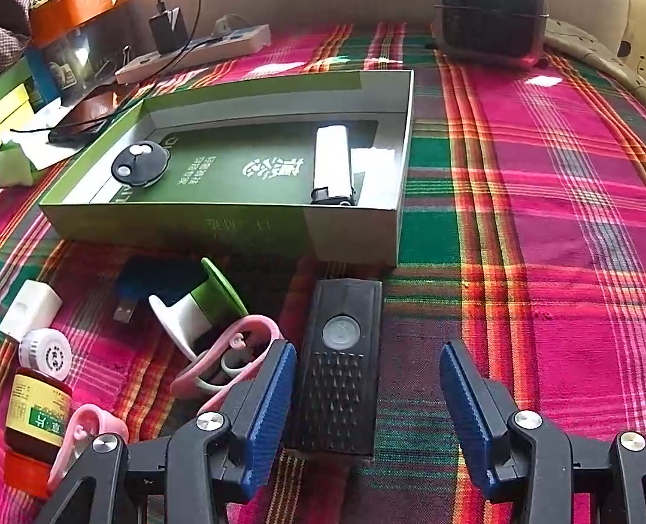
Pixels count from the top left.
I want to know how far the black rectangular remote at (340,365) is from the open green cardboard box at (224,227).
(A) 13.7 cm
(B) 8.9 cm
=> (B) 8.9 cm
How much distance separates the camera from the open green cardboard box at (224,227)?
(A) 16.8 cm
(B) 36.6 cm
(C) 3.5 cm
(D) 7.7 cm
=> (A) 16.8 cm
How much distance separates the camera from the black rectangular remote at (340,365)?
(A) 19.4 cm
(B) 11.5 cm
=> (B) 11.5 cm
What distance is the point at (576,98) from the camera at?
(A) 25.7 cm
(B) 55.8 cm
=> (A) 25.7 cm
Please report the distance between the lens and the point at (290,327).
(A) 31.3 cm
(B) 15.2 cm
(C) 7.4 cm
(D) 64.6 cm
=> (B) 15.2 cm
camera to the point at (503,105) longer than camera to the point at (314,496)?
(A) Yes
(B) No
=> (A) Yes
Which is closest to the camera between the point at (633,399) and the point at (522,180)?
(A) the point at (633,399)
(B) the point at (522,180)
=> (A) the point at (633,399)
